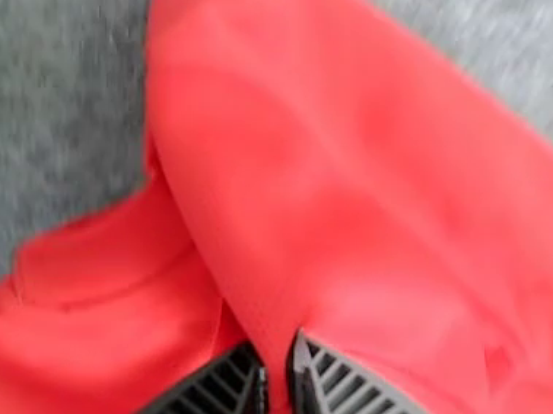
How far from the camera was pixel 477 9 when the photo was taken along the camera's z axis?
0.20 m

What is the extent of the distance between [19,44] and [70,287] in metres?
0.07

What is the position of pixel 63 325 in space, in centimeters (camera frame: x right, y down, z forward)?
(-5.5, 3.1, 17.3)

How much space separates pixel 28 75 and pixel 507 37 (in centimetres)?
14.2

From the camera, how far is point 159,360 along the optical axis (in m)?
0.17

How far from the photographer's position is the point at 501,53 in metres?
0.20

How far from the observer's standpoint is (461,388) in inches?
7.18

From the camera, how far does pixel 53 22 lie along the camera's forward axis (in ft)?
0.64

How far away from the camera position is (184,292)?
0.18 m

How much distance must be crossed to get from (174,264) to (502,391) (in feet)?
0.33

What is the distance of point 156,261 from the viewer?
17.6cm

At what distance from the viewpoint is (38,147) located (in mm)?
195

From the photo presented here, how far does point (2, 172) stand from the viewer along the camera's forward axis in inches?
7.59

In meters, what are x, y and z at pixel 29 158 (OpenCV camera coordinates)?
(-0.070, -0.014, 0.194)

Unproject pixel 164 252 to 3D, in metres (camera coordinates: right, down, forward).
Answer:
(-0.030, 0.012, 0.176)

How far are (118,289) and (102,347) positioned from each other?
1.6 cm

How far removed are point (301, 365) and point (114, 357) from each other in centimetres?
7.0
